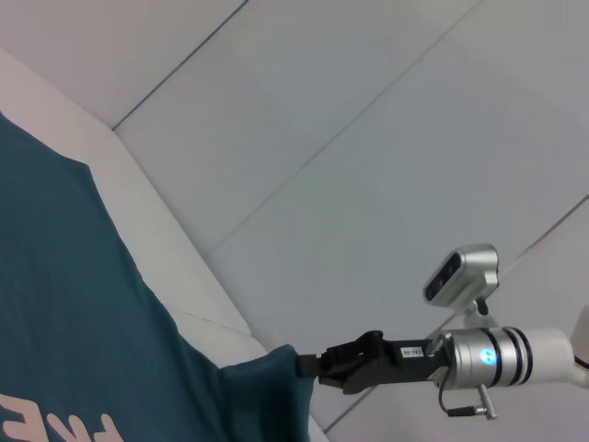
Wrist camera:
Judging by eye, point <247, 298> is 98.6 cm from the camera.
The 3D distance between point <18, 273> and point <496, 214> comes to 68.4 cm.
Point <406, 84> sits 100.1 cm from the camera.
Measured from the camera, point <496, 214> is 87.7 cm away.
The distance from point <406, 84> to point <321, 63> is 17.2 cm.
Straight-line distance, point <580, 227> to point <311, 366>: 50.0 cm.
